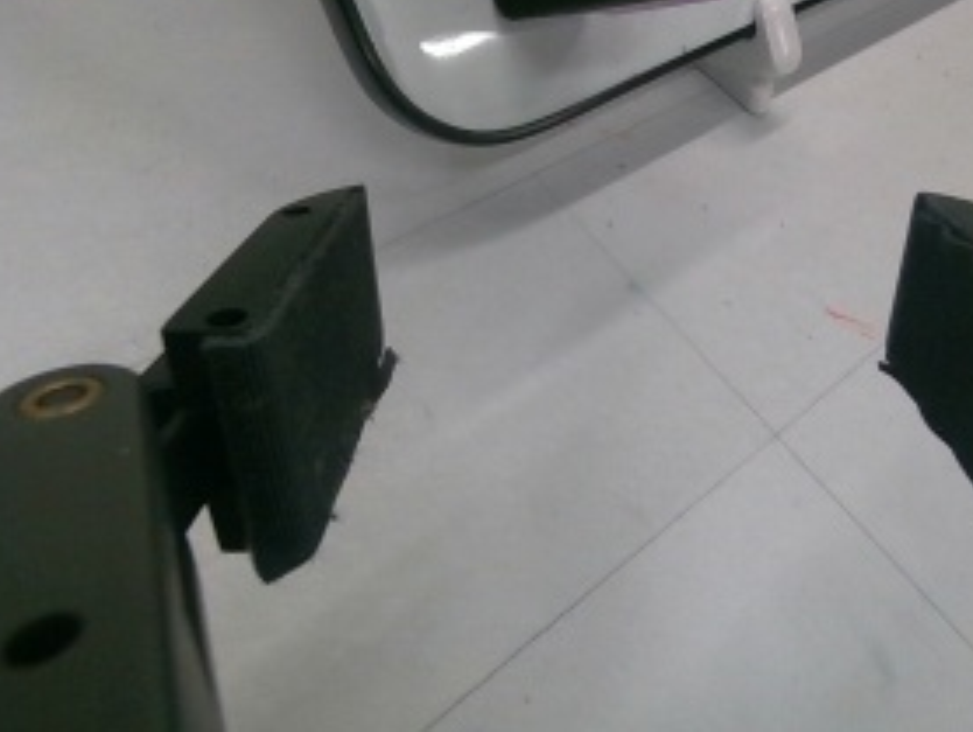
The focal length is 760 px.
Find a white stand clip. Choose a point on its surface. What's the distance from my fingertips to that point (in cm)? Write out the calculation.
Where the fingertips would meet: pixel (625, 279), depth ≈ 10.8 cm
White stand clip: pixel (747, 64), depth ≈ 22.2 cm
Ahead = object depth - fingertip depth = 22.2 - 10.8 = 11.4 cm
Right of the fingertips ≈ 4.1 cm
Down from the fingertips ≈ -6.8 cm
Straight-line distance = √(ahead² + right² + down²) = √(11.4² + 4.1² + (-6.8)²) = 13.9 cm
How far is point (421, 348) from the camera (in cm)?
17.2
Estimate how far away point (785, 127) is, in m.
0.23
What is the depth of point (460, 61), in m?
0.16
